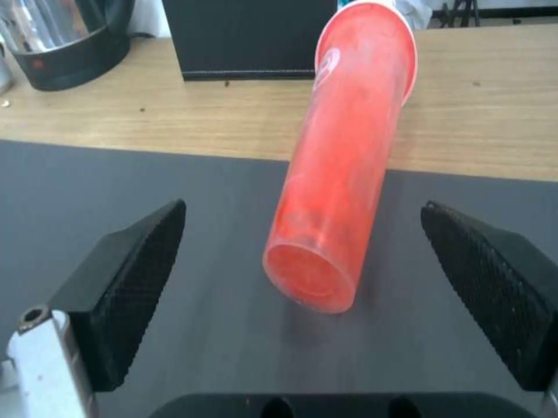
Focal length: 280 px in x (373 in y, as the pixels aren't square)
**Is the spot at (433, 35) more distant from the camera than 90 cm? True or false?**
False

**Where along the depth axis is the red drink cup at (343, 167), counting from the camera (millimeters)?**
165 mm

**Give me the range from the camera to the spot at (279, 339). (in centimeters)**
17.6 cm

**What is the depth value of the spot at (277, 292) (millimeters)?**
193 mm

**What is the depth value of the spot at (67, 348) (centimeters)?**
6.2 cm

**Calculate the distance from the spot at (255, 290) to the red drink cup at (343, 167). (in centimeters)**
8.7 cm

